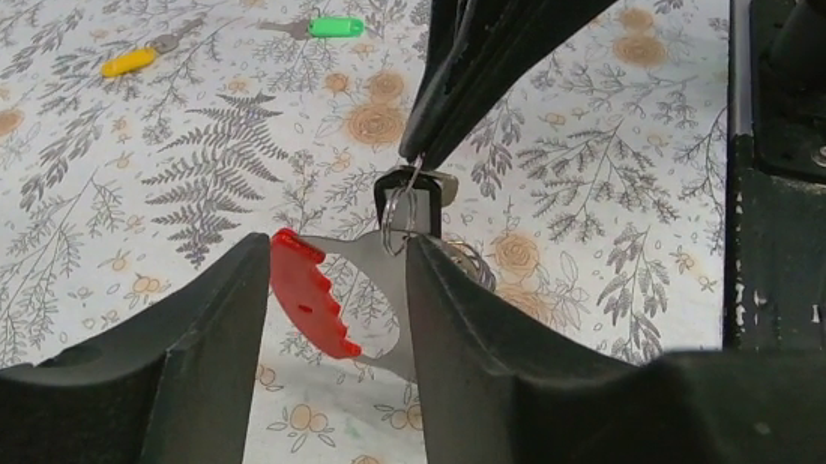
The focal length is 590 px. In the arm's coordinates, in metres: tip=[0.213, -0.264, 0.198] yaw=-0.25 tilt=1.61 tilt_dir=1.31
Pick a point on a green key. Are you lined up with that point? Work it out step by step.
Green key: pixel (335, 27)
Spot straight below the gripper: (372, 459)
Gap right in the image ≈ -0.020 m
Gap up in the image ≈ 0.341 m
Image right, in the arm's axes = (cos(yaw), sin(yaw)) = (cos(-0.25), sin(-0.25)) = (0.969, -0.247)
Image up, in the arm's axes = (-sin(yaw), cos(yaw)) = (0.247, 0.969)
Move = gap right * image right + gap up * image up = -0.020 * (0.969, -0.247) + 0.341 * (0.247, 0.969) = (0.065, 0.335) m
Target = tip + move = (0.213, -0.264) + (0.065, 0.335) = (0.278, 0.071) m
Length of the move = sqrt(0.065^2 + 0.335^2) = 0.341 m
Lined up (within 0.02 m)? 0.341 >= 0.02, so no
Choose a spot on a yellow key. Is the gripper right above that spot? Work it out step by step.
Yellow key: pixel (128, 62)
Spot straight below the gripper: (372, 459)
Gap right in the image ≈ -0.196 m
Gap up in the image ≈ 0.314 m
Image right, in the arm's axes = (cos(yaw), sin(yaw)) = (cos(-0.25), sin(-0.25)) = (0.969, -0.247)
Image up, in the arm's axes = (-sin(yaw), cos(yaw)) = (0.247, 0.969)
Move = gap right * image right + gap up * image up = -0.196 * (0.969, -0.247) + 0.314 * (0.247, 0.969) = (-0.112, 0.353) m
Target = tip + move = (0.213, -0.264) + (-0.112, 0.353) = (0.101, 0.089) m
Length of the move = sqrt((-0.112)^2 + 0.353^2) = 0.370 m
Lined up (within 0.02 m)? 0.370 >= 0.02, so no
